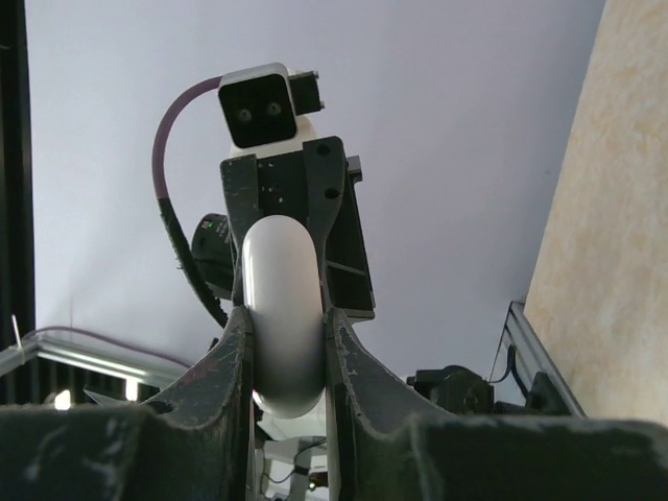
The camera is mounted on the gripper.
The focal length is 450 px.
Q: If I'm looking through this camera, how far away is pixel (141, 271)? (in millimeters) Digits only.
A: 868
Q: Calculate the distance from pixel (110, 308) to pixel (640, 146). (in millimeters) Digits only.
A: 909
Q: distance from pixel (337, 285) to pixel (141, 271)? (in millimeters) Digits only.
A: 745
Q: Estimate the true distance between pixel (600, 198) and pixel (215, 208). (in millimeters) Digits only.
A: 585
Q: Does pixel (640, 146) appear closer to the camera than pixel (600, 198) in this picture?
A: Yes.
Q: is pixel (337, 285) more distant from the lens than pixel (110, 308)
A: No.
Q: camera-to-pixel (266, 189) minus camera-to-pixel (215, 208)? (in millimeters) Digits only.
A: -550
